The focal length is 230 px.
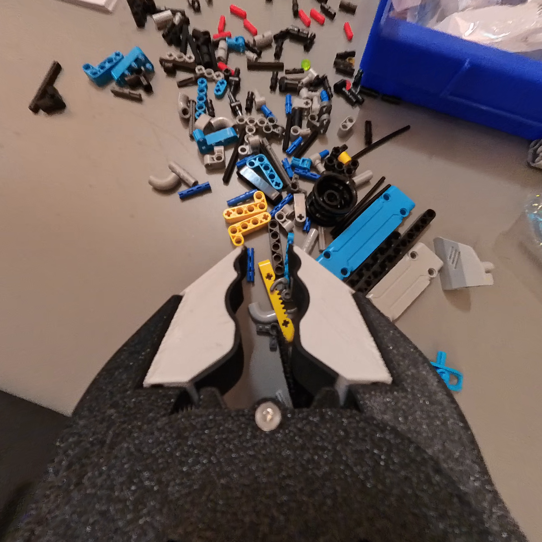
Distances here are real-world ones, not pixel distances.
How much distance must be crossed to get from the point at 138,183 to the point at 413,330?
0.222 metres

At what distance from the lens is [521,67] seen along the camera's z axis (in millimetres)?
140

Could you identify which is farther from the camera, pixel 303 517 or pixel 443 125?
pixel 443 125

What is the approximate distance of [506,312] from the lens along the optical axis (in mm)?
161

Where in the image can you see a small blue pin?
[250, 264]

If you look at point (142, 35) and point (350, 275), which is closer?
point (350, 275)

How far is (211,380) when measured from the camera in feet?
0.218

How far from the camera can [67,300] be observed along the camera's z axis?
14.9cm

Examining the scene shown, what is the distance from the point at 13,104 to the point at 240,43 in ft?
0.606

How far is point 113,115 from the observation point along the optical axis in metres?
0.179

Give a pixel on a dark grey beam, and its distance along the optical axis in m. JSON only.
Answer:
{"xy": [276, 247], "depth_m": 0.161}

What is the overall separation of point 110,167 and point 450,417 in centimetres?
22.9

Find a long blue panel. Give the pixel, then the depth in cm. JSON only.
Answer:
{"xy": [366, 231], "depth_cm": 16.0}

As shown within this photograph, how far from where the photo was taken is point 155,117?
0.180m

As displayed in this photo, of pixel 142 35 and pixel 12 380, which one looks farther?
pixel 142 35

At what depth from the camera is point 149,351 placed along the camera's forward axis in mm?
71

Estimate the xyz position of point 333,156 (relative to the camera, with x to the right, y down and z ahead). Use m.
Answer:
(0.047, -0.086, 0.171)

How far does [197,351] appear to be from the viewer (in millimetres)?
71

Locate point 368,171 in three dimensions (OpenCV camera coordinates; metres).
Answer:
(0.074, -0.075, 0.172)

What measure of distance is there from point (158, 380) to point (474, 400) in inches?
7.53
